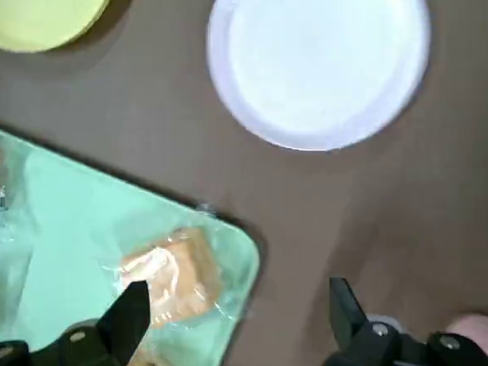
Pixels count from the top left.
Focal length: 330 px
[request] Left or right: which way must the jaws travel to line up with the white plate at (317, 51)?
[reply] For the white plate at (317, 51), it's right.
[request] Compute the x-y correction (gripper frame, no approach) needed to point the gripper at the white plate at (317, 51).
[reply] It's 2.4 in to the right and 5.7 in up.
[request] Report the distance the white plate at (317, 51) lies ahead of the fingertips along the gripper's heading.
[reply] 6.1 in or so.
